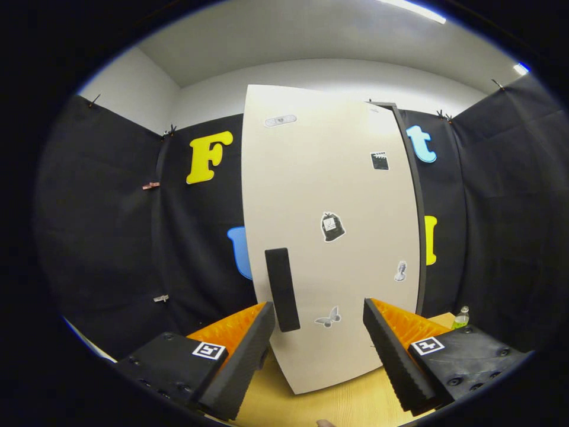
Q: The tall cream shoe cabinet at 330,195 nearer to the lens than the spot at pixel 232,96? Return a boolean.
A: True
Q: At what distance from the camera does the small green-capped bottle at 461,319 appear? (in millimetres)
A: 371 mm.
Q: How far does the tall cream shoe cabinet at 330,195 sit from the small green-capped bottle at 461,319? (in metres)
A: 0.73 m.
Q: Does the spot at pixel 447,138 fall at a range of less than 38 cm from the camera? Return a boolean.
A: False
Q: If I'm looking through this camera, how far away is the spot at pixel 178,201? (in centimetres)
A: 86 cm.
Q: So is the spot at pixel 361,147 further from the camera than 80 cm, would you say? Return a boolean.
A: False
